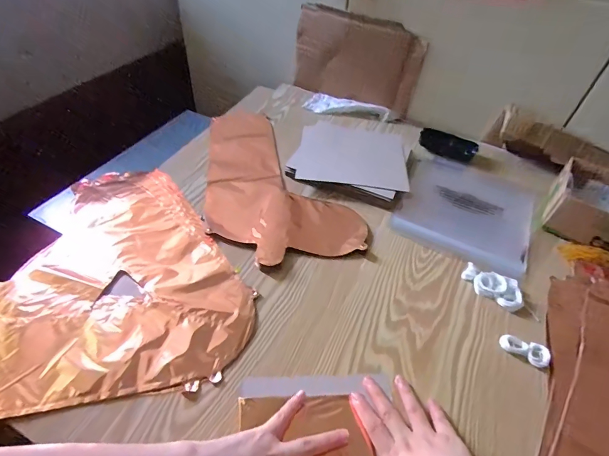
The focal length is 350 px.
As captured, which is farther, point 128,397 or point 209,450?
point 128,397

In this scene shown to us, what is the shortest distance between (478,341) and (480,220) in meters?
0.227

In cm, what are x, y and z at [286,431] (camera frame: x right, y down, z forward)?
(-1.9, 20.7, 35.9)

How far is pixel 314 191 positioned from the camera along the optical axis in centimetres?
62.2

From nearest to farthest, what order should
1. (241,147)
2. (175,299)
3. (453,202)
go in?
(175,299)
(453,202)
(241,147)

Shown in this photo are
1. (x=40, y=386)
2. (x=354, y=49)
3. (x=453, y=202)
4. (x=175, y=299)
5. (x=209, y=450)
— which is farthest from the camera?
(x=354, y=49)

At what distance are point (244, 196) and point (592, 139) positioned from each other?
650mm

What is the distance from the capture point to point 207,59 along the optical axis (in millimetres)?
1113

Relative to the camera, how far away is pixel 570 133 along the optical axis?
66.6 cm

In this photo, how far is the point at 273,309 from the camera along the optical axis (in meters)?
0.454

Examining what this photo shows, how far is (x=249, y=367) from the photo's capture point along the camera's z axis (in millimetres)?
398

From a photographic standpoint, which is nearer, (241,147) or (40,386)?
(40,386)

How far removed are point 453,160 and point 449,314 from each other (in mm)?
353

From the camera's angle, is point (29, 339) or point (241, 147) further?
point (241, 147)

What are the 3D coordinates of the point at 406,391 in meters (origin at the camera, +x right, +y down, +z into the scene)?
(0.109, 0.176, 0.386)

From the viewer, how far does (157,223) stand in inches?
20.98

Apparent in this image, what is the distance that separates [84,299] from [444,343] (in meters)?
0.456

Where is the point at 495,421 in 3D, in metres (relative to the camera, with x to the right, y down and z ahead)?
(0.202, 0.206, 0.386)

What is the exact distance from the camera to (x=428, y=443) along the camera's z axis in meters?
0.327

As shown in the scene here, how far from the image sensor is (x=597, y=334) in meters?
0.459

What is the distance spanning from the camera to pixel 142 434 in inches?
13.60

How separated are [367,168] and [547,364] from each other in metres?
0.389

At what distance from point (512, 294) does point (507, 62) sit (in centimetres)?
48.8
